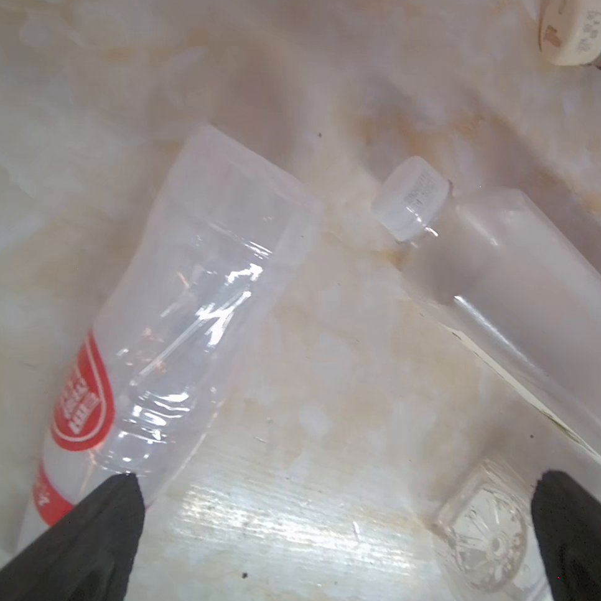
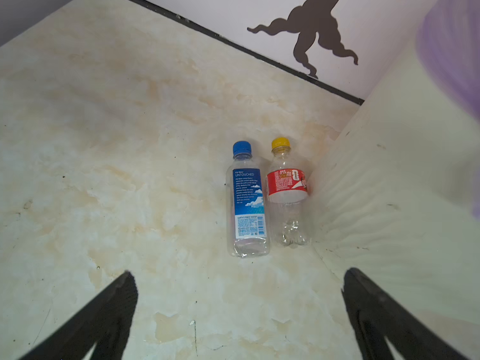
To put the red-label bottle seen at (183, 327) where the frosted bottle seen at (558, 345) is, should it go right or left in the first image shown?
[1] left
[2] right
[2] right
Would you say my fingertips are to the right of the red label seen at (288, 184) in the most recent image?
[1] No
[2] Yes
[1] No
